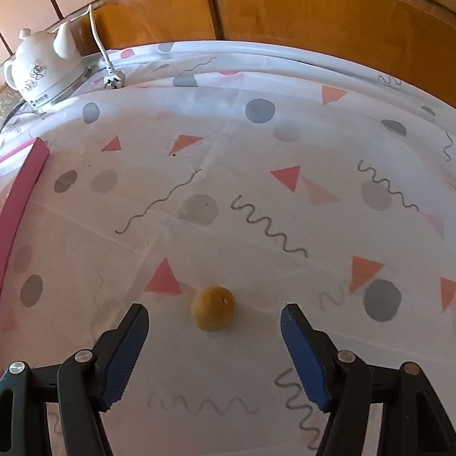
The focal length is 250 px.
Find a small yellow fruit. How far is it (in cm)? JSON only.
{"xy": [213, 303], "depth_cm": 13.2}
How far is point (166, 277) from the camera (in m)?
0.17
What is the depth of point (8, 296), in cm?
17.3
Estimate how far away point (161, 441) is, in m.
0.11
